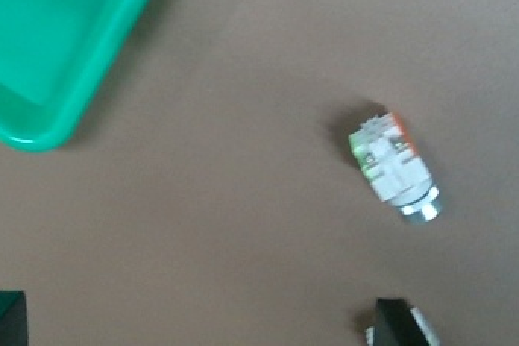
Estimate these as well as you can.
Is the width of the white-grey button larger than 1.6 cm? True or false?
True.
If the camera stays put, does the white-grey button need to go right or left to end up horizontally centred?
left
